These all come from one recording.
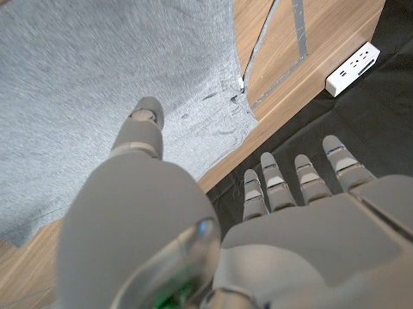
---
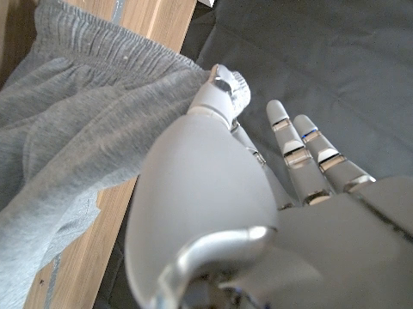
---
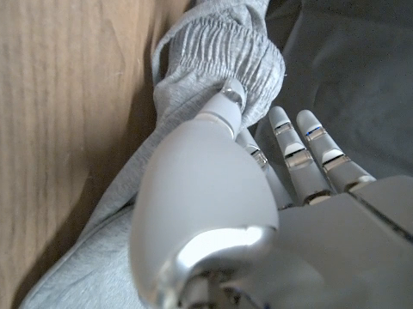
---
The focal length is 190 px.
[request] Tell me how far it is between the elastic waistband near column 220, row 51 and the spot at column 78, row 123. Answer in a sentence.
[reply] The elastic waistband near column 220, row 51 and the spot at column 78, row 123 sit about 100 mm from each other.
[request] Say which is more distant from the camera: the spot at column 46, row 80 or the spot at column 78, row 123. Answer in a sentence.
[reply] In this photo, of the spot at column 46, row 80 and the spot at column 78, row 123, the more distant one is the spot at column 78, row 123.
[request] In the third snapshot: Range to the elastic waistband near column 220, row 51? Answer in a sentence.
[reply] The camera sees the elastic waistband near column 220, row 51 at a depth of 131 mm.
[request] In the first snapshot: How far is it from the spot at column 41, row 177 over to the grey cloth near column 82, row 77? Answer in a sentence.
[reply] The estimated distance from the grey cloth near column 82, row 77 to the spot at column 41, row 177 is 174 mm.
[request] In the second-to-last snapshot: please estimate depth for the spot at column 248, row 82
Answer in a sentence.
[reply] The camera sees the spot at column 248, row 82 at a depth of 524 mm.
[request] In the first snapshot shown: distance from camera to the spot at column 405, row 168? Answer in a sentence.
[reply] The distance from the camera to the spot at column 405, row 168 is 458 mm.
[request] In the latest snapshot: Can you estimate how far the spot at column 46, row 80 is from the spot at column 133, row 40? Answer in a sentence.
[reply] The spot at column 46, row 80 lies at a distance from the spot at column 133, row 40 of about 62 mm.
